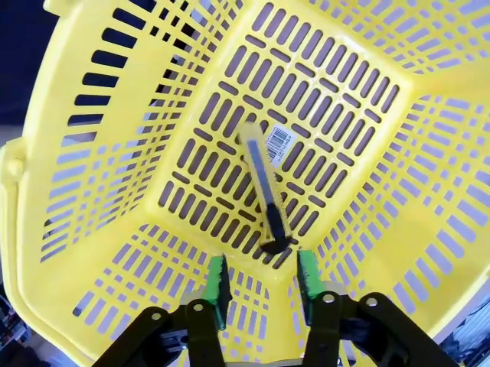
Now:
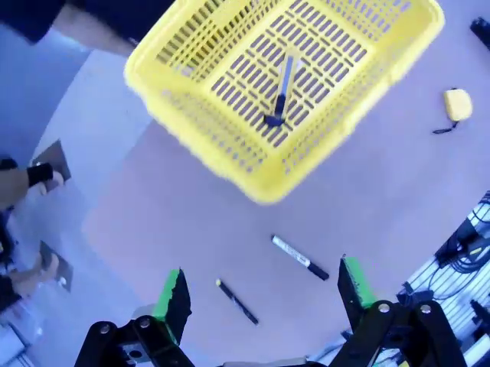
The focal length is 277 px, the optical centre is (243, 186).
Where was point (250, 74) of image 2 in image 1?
[213, 171]
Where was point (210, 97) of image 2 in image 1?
[162, 216]
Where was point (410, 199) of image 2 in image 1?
hidden
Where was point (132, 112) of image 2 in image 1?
hidden
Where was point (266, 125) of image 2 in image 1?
[256, 245]
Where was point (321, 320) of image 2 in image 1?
out of view
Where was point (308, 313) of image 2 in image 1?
out of view
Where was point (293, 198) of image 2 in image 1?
hidden
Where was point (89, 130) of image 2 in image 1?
hidden
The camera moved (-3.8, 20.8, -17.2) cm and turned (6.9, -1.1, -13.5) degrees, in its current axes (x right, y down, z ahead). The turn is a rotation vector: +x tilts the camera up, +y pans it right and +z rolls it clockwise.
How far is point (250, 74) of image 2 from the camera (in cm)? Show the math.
In image 1: (213, 171)
Lens distortion: too large to triangulate
Depth ≈ 45.9 cm
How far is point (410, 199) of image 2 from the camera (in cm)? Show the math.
In image 1: hidden, so can't triangulate
Depth ≈ 45.5 cm
